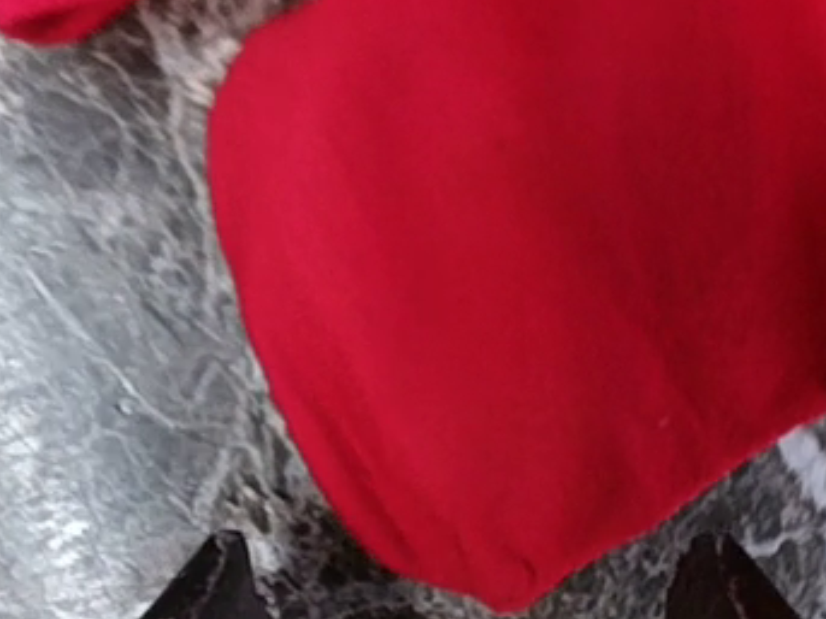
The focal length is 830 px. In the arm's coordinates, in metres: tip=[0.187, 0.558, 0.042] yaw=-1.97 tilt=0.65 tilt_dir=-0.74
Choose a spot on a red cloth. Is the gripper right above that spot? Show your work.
Red cloth: at (600, 191)
Spot straight below the gripper: (449, 551)
Offset right in the picture ≈ 0.018 m
Offset up in the picture ≈ 0.041 m
Picture right, in the arm's axes = (cos(yaw), sin(yaw)) = (cos(-1.97), sin(-1.97)) = (-0.389, -0.921)
Picture up, in the arm's axes = (-sin(yaw), cos(yaw)) = (0.921, -0.389)
Move = offset right × picture right + offset up × picture up = 0.018 × (-0.389, -0.921) + 0.041 × (0.921, -0.389) = (0.031, -0.033) m
Goal = tip + move = (0.187, 0.558) + (0.031, -0.033) = (0.218, 0.525) m
Distance to move = √(0.031² + (-0.033)²) = 0.045 m
Lined up (within 0.02 m)? 0.045 ≥ 0.02, so no
